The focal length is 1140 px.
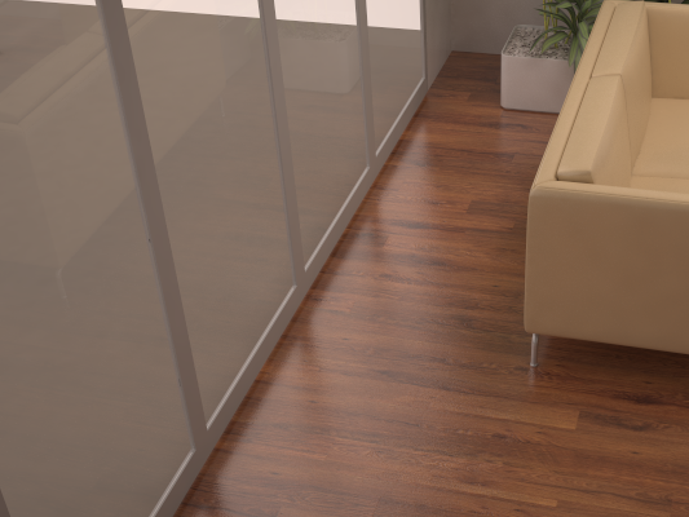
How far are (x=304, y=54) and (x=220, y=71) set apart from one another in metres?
0.79

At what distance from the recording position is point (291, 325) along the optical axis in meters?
4.74

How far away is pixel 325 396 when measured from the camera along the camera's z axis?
14.2 ft

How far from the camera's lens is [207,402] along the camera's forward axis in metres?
4.03

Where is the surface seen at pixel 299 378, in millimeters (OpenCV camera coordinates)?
(-176, 467, 4445)

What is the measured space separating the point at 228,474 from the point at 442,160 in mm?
2372

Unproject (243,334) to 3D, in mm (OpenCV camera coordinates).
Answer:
(-375, 284, 4279)

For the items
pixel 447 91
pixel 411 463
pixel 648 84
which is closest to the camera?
pixel 411 463

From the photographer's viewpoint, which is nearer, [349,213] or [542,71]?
[349,213]

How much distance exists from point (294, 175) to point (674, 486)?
74.9 inches

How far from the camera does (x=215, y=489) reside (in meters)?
3.96

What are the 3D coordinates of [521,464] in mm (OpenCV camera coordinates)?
(623, 725, 3948)

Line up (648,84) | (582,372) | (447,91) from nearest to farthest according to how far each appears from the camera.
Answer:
1. (582,372)
2. (648,84)
3. (447,91)

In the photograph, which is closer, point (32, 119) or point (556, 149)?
point (32, 119)

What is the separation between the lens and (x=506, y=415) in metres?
4.17

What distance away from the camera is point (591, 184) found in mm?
3959

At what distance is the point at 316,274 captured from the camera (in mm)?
4971

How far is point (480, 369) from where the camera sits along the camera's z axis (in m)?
4.41

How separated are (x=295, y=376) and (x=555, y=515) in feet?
3.98

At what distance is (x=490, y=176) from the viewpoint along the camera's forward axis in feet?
18.5

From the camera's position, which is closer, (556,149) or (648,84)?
(556,149)

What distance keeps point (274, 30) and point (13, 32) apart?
1.60 meters

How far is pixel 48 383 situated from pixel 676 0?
456 cm
